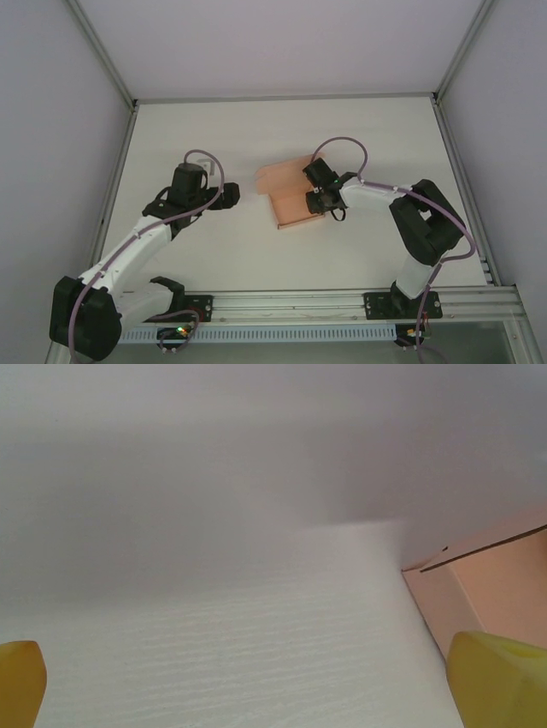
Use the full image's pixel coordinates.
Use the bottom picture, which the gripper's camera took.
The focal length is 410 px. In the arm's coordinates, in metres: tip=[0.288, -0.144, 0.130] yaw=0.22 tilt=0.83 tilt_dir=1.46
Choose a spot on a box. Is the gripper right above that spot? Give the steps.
Box: at (514, 582)
Where the gripper would land: (160, 649)
Offset right in the image ≈ 0.225 m
Offset up in the image ≈ 0.040 m
Image right, in the arm's axes = (cos(yaw), sin(yaw)) = (cos(0.22), sin(0.22)) = (0.976, 0.218)
Image up, in the arm's axes = (-sin(yaw), cos(yaw)) = (-0.218, 0.976)
Move = offset right × image right + offset up × image up = 0.225 × (0.976, 0.218) + 0.040 × (-0.218, 0.976) = (0.211, 0.088) m
Target = tip + move = (0.288, -0.144) + (0.211, 0.088) = (0.499, -0.056) m
Length of the move = √(0.211² + 0.088²) = 0.229 m
Lined up (within 0.02 m)? 0.229 ≥ 0.02, so no
